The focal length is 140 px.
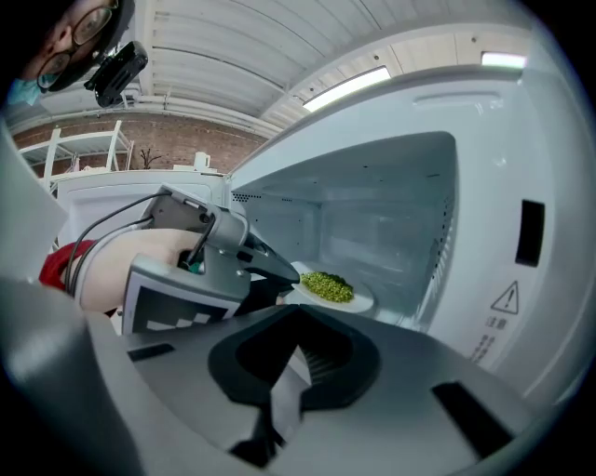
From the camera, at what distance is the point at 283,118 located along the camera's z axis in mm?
2105

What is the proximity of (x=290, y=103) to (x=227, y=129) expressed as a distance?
109.9 cm

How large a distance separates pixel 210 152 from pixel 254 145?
791mm

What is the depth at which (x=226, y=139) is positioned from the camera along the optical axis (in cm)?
191.5

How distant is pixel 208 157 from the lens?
1.461m

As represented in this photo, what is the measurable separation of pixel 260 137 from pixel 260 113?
44.0cm

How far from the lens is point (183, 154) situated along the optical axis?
1.561m

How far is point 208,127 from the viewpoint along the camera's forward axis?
5.501ft

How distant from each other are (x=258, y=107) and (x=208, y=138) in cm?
96.7

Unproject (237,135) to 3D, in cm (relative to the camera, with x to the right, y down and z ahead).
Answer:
(-104.7, -170.6, 200.1)

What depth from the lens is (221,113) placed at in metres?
1.514

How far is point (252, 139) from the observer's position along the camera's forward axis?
219.4cm

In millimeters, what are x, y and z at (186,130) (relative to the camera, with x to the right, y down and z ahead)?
(-1675, -1569, 1485)

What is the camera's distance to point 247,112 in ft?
6.266

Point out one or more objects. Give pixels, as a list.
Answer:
- white plate (358, 300)
- warning triangle (505, 298)
